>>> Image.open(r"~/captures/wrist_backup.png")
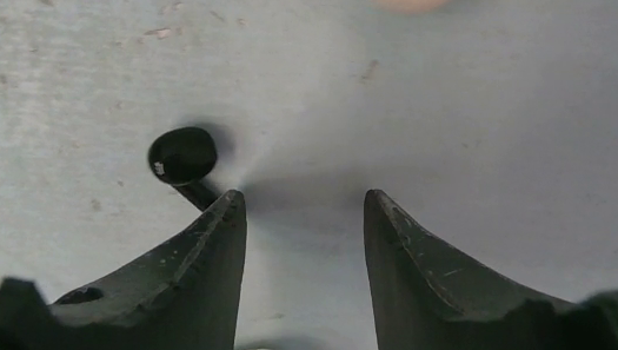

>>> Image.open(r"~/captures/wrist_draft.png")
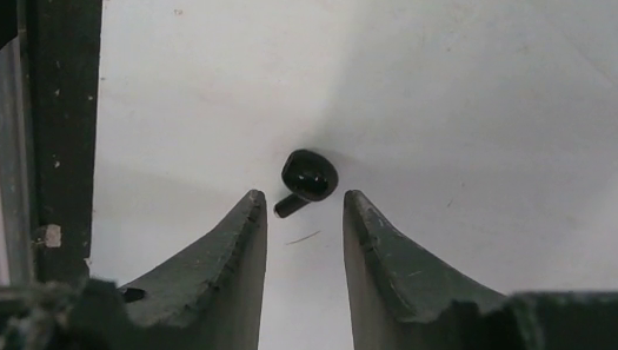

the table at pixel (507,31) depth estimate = 13.8 cm
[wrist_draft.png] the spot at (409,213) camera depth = 18.4 cm
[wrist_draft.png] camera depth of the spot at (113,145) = 17.1 cm
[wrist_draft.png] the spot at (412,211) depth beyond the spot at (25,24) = 2.7 cm
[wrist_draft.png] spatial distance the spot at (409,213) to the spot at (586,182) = 6.0 cm
